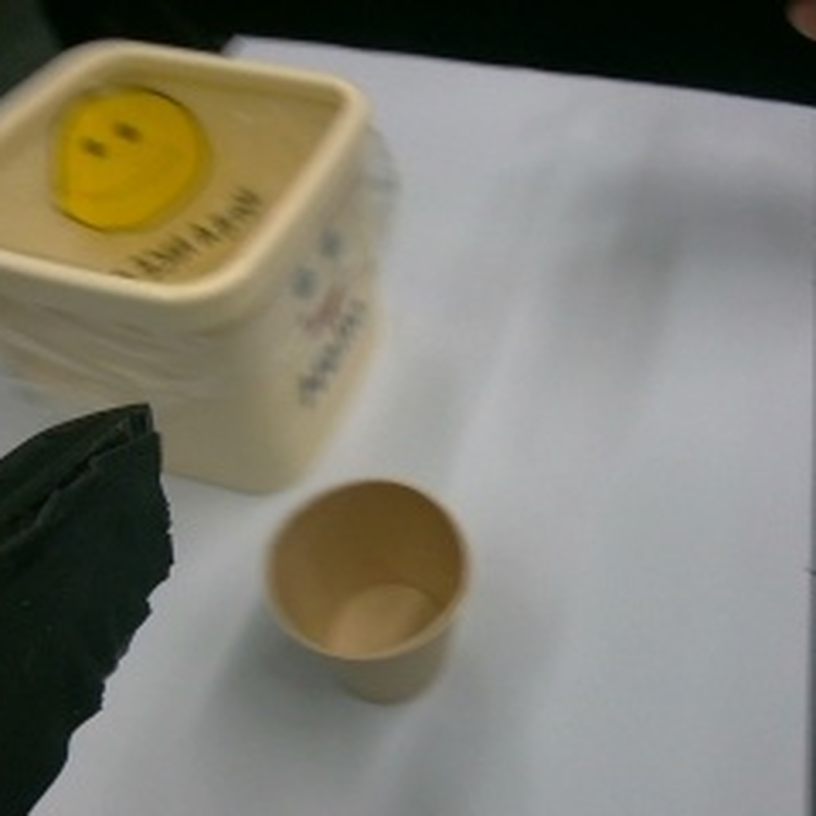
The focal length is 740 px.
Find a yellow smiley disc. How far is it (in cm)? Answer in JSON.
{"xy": [134, 151], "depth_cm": 38.9}
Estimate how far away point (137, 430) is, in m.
0.086
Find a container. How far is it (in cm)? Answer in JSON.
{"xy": [141, 219], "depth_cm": 40.4}
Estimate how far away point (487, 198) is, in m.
0.518
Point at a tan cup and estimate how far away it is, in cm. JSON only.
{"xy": [368, 569], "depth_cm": 33.3}
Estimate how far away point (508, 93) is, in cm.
59.7
